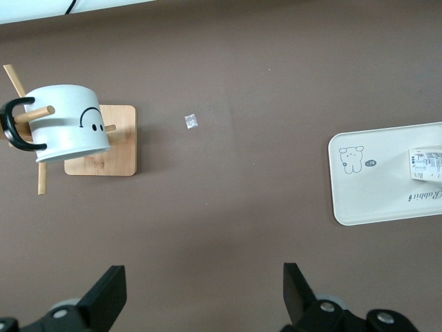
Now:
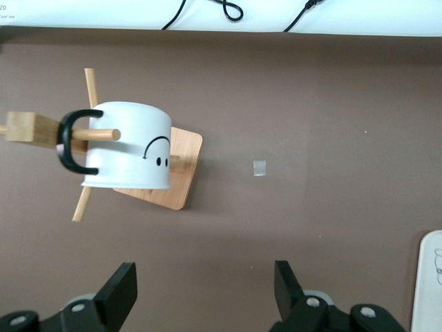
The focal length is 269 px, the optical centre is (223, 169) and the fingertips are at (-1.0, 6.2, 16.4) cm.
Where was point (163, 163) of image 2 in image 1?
[99, 128]
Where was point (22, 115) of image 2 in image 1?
out of view
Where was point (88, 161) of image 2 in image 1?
[35, 140]
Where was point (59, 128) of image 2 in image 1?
[1, 118]
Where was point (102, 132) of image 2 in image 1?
[38, 111]
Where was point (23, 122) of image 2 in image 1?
out of view
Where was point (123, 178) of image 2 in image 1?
[69, 146]
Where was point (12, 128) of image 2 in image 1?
out of view
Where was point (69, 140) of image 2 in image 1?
[13, 125]
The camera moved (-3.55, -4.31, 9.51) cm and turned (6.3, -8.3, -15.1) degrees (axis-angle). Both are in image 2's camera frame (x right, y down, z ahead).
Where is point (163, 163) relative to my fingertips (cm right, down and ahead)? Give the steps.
In image 1: (99, 128)
Lens distortion: small
Without the rotation = (99, 128) rotated by (-6.3, 8.3, 15.1) degrees = (155, 135)
Parallax in y = 135 - 163 = -28 px
Pixels from centre = 135 - 169 = -34 px
Depth = (focal length * move down - pixels from centre * move ahead) / parallax = (269 * (-4.31) - (-34) * 9.51) / (-28) = (-1159.39 - (-323.34)) / (-28) = -836.05 / (-28) = 29.9 cm
Right of the camera = (x - centre x) * depth / focal length = (163 - 223) * 29.9 / 269 = -6.7 cm
Down from the camera = (y - centre y) * depth / focal length = (163 - 169) * 29.9 / 269 = -0.7 cm
From the fingertips = (right, down, depth) - fingertips = (-6.7, -0.7, 29.9) - (-1.0, 6.2, 16.4) = (-5.7, -6.9, 13.5) cm
If I closed now, would that point be between the fingertips? no
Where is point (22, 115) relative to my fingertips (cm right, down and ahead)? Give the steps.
In image 1: out of view, so can't triangulate
Depth by eye: about 22.9 cm
Right of the camera: about -17.3 cm
Down from the camera: about -4.7 cm
From the fingertips = (right, down, depth) - fingertips = (-17.3, -4.7, 22.9) - (-1.0, 6.2, 16.4) = (-16.3, -10.9, 6.5) cm
If I closed now, would that point be between the fingertips? no
